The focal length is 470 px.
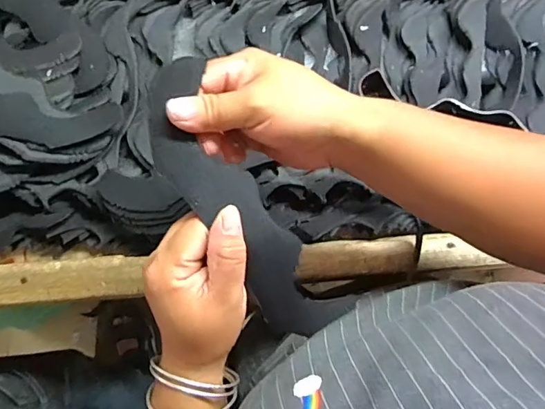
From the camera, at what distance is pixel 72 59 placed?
497 mm

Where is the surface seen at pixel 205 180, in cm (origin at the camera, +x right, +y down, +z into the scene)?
(-4.3, -1.6, 30.4)

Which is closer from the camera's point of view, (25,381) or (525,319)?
(525,319)

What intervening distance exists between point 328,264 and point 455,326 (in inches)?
8.06

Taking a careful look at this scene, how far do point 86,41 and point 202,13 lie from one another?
0.432ft

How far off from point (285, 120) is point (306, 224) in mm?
197

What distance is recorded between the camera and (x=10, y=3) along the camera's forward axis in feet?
1.66

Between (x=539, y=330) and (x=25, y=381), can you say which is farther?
(x=25, y=381)

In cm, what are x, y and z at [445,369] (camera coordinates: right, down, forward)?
(8.5, 8.1, 23.0)

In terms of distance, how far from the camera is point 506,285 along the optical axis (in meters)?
0.28

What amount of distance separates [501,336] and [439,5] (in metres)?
0.42

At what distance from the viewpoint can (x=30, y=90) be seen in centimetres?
45.8

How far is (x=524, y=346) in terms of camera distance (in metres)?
0.23

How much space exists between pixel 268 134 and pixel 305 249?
0.631 ft

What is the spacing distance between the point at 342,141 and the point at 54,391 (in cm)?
49.4

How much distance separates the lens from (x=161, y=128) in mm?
295

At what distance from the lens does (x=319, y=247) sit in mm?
467

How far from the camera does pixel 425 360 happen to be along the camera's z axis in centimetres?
24.1

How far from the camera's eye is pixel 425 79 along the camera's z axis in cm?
50.8

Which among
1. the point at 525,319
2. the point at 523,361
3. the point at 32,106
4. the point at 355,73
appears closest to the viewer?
the point at 523,361

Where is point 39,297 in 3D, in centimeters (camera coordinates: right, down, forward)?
(-22.6, 9.0, 45.4)

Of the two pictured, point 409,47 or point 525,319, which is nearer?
point 525,319

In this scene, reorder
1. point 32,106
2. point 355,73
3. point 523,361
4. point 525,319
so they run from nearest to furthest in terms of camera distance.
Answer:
point 523,361 < point 525,319 < point 32,106 < point 355,73
